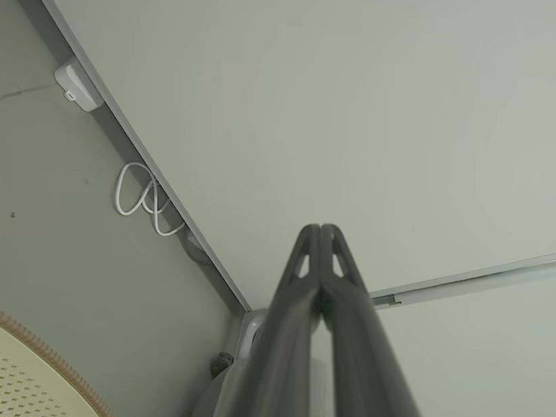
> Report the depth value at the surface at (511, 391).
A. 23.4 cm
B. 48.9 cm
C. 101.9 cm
C. 101.9 cm
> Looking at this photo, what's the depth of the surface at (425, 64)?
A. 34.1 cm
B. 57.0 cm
B. 57.0 cm
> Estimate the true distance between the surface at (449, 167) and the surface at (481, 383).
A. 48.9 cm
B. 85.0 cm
B. 85.0 cm
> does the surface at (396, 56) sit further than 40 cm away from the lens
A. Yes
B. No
A. Yes
